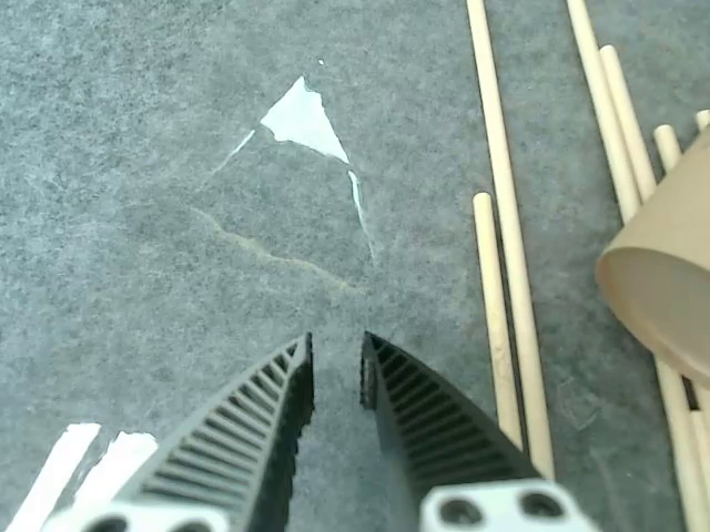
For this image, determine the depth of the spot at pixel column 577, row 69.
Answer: Somewhere near 173 millimeters.
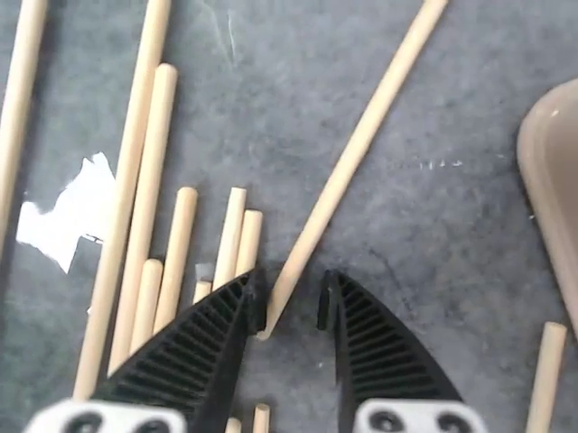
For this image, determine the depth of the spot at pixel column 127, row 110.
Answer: Somewhere near 119 millimeters.
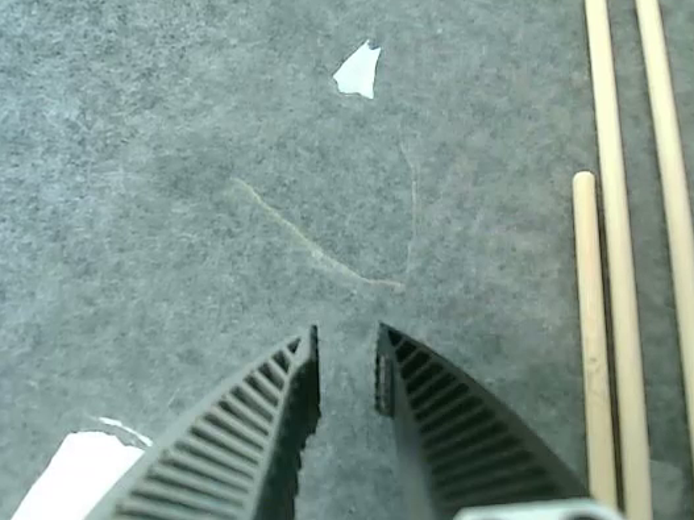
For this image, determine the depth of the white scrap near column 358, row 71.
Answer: Somewhere near 177 millimeters.
